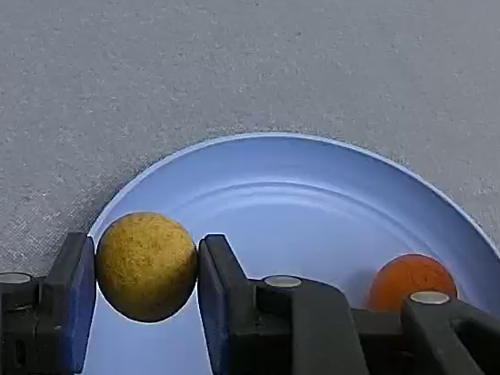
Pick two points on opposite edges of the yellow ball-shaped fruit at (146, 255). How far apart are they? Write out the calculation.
Real size ≈ 2.5 cm
Opposite edges: (146, 212), (146, 321)
Size in the image = 321 - 212 = 109 px
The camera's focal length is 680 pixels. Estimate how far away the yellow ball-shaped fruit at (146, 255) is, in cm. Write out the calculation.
Depth = focal length * real size / size in the image = 680 * 2.5 / 109 = 15.6 cm
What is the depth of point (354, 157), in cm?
30.2
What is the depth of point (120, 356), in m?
0.24
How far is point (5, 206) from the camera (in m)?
0.28
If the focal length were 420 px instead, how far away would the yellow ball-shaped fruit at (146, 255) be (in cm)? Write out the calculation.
Depth = focal length * real size / size in the image = 420 * 2.5 / 109 = 9.6 cm
